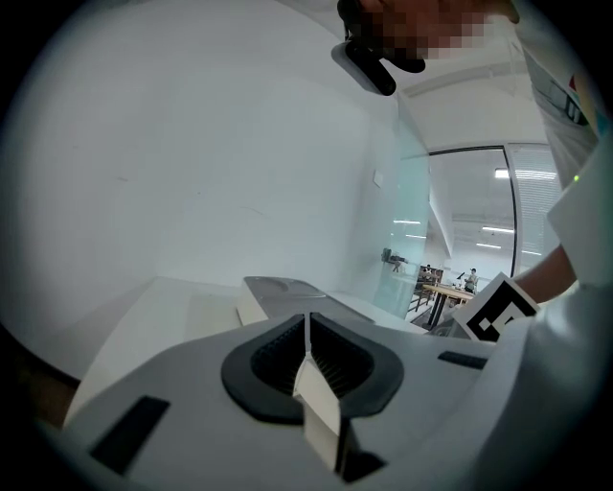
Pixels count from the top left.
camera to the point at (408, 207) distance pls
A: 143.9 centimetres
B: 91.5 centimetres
B

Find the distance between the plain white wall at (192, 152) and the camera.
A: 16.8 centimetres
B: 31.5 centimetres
B

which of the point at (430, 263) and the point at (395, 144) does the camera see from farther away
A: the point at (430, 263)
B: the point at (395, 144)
A

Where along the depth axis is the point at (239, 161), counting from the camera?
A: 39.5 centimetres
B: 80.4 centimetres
A

